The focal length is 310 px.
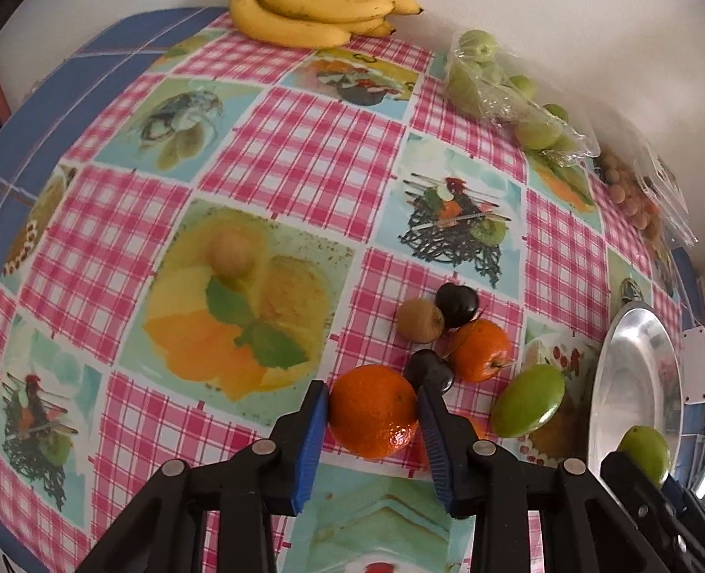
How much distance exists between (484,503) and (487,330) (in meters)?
0.113

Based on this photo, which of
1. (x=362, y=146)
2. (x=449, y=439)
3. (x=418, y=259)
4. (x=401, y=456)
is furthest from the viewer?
(x=362, y=146)

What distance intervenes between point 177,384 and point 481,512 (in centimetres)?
15.6

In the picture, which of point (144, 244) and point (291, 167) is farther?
point (291, 167)

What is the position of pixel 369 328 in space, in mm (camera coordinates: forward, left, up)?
(177, -10, -24)

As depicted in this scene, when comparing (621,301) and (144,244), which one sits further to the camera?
(621,301)

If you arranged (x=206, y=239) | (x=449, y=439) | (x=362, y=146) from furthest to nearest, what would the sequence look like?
(x=362, y=146)
(x=206, y=239)
(x=449, y=439)

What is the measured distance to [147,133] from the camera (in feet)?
0.632

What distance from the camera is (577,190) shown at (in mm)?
276

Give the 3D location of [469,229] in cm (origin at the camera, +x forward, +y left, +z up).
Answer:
(21.8, -8.7, 4.4)

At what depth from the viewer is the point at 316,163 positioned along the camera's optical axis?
8.22 inches

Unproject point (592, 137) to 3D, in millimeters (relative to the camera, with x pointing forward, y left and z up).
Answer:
(239, -264, 175)

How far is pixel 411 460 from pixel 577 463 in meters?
0.113

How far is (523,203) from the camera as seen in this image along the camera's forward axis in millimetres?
242

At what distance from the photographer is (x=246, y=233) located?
0.181 m

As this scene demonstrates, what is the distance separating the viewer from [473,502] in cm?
5.9

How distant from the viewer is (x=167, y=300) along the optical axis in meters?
0.158

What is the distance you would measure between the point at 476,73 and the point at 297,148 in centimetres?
17.4

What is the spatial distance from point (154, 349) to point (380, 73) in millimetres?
319

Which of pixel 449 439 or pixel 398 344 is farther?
pixel 398 344

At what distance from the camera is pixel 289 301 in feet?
0.568

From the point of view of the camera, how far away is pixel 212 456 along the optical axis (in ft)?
0.443

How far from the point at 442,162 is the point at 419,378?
176mm
